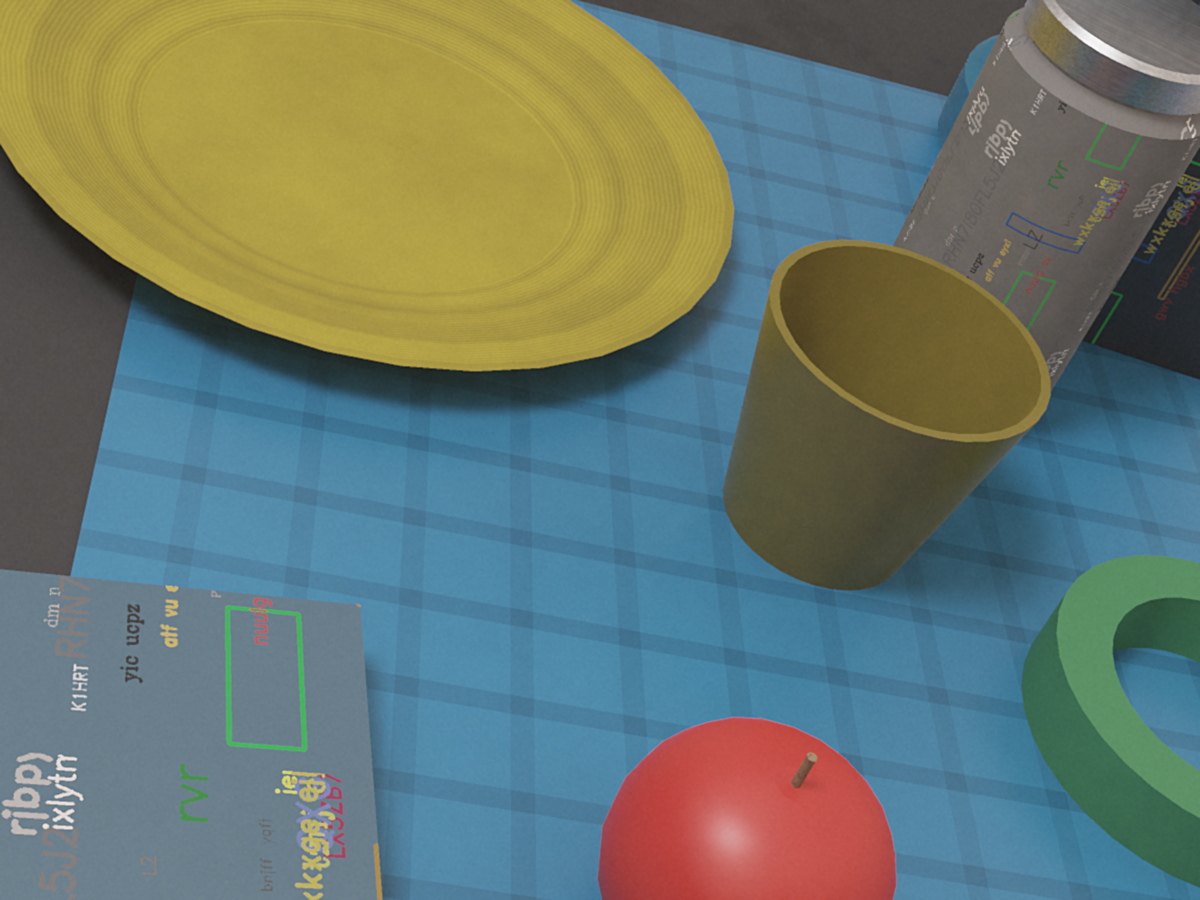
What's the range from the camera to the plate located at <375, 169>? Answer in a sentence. The plate located at <375, 169> sits about 27.0 inches away.
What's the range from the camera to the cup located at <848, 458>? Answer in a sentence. The cup located at <848, 458> sits about 22.1 inches away.
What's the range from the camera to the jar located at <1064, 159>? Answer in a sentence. The jar located at <1064, 159> sits about 23.8 inches away.
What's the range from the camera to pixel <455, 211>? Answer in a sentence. Pixel <455, 211> sits about 26.8 inches away.
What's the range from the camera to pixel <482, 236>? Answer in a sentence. Pixel <482, 236> sits about 26.6 inches away.
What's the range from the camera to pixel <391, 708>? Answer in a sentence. Pixel <391, 708> sits about 20.5 inches away.
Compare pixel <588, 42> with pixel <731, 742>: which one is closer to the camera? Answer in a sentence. It looks like pixel <731, 742> is nearer.
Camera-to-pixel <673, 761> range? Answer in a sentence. The depth is 18.2 inches.
